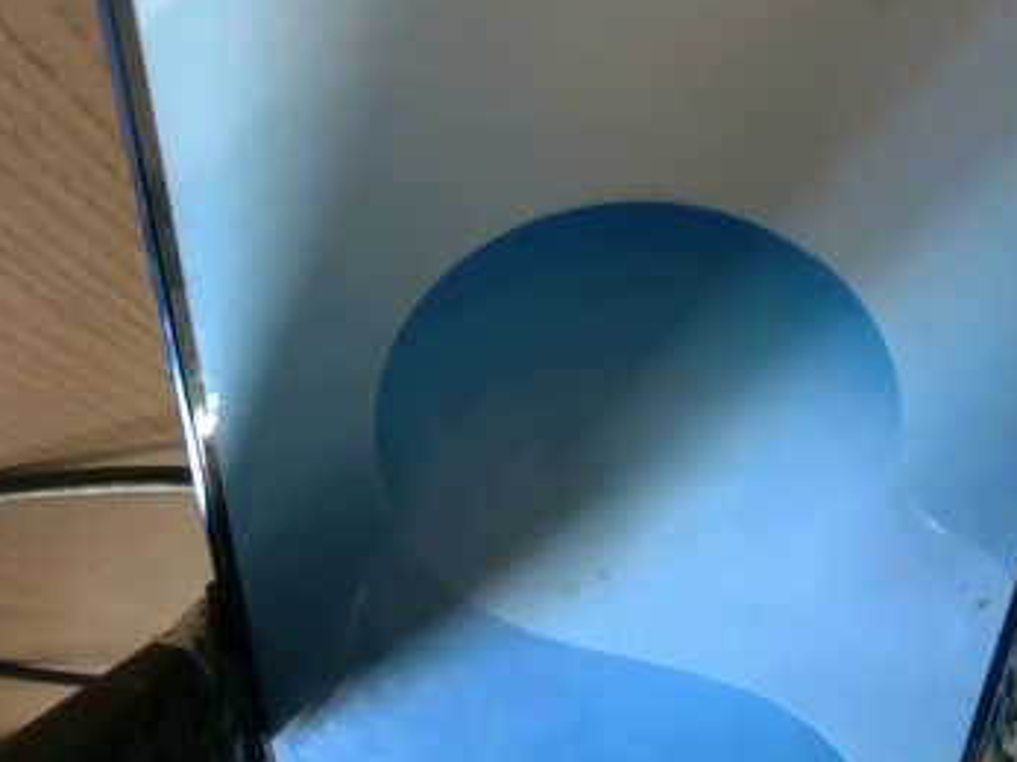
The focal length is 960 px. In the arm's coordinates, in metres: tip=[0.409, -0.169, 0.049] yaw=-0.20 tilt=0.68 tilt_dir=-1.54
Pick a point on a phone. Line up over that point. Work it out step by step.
Phone: pixel (657, 109)
Going straight down, the gripper lands at: (625, 671)
Offset right in the image: about 0.008 m
Offset up in the image: about 0.047 m
Image right, in the arm's axes = (cos(yaw), sin(yaw)) = (cos(-0.20), sin(-0.20)) = (0.980, -0.199)
Image up, in the arm's axes = (-sin(yaw), cos(yaw)) = (0.199, 0.980)
Move = offset right * image right + offset up * image up = 0.008 * (0.980, -0.199) + 0.047 * (0.199, 0.980) = (0.017, 0.044) m
Goal = tip + move = (0.409, -0.169) + (0.017, 0.044) = (0.426, -0.125) m
Length of the move = sqrt(0.017^2 + 0.044^2) = 0.047 m
Lined up before the move (within 0.02 m)? 0.047 >= 0.02, so no
